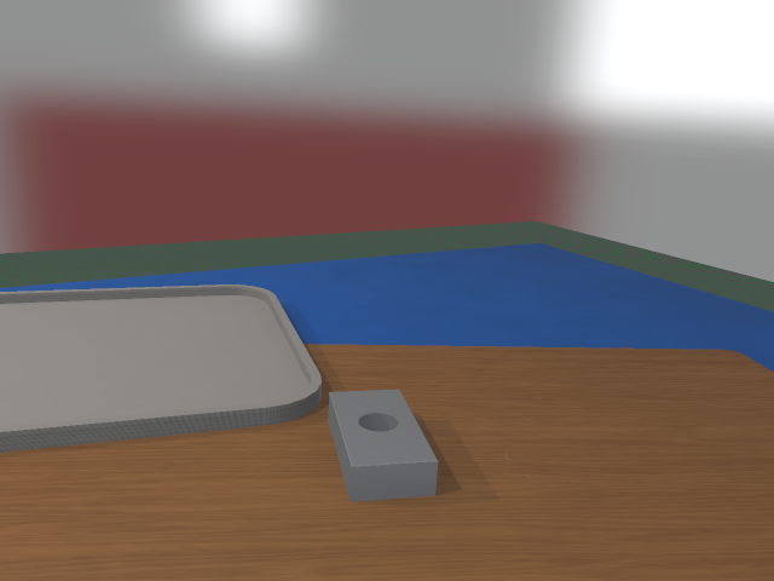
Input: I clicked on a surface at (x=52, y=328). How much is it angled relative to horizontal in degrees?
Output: 0°
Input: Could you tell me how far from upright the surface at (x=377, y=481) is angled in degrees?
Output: 0°
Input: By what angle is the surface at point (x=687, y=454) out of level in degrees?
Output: 0°
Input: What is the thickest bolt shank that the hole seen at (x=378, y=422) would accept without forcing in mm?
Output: 21 millimetres
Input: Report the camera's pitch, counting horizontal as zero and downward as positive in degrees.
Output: 16°
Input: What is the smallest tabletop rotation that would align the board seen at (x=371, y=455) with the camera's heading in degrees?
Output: 13°
